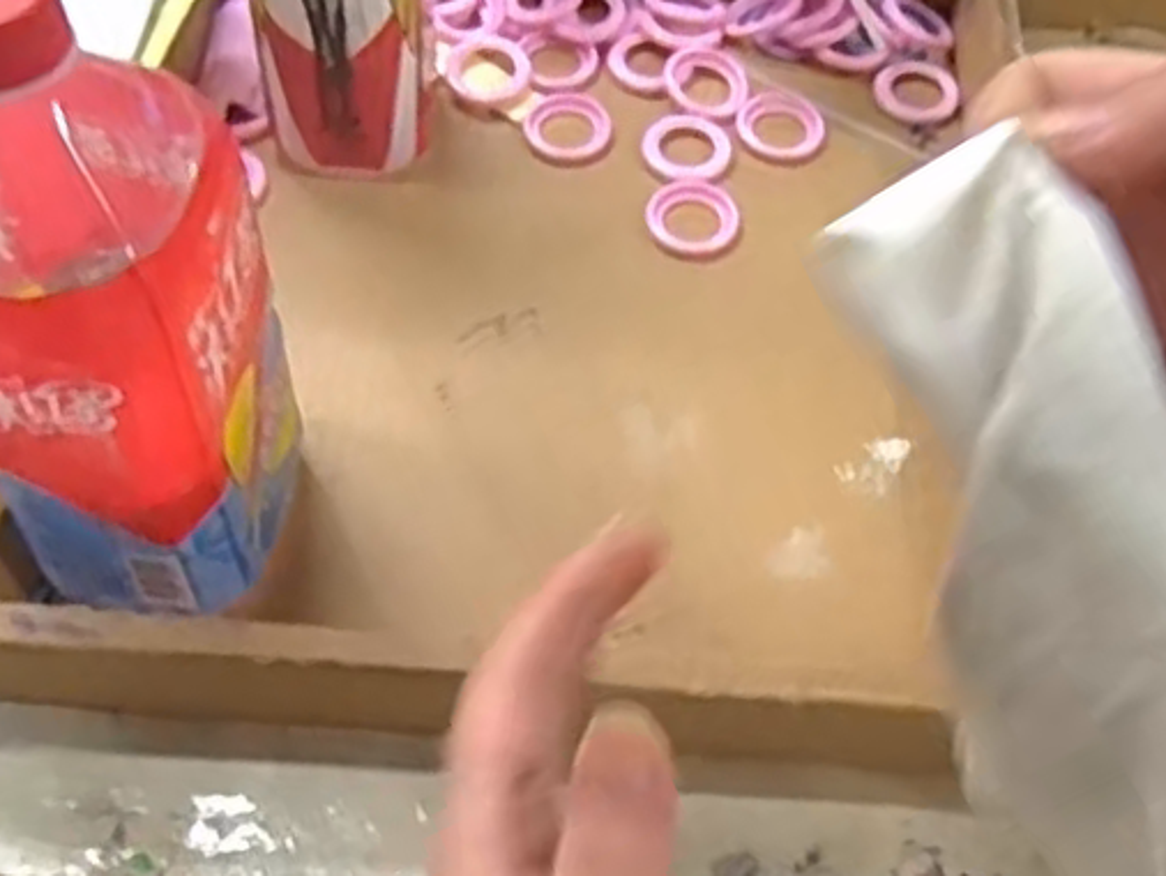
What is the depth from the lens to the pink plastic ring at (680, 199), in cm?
54.2
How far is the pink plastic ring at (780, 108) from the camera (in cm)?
57.4
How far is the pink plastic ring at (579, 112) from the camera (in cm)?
56.6
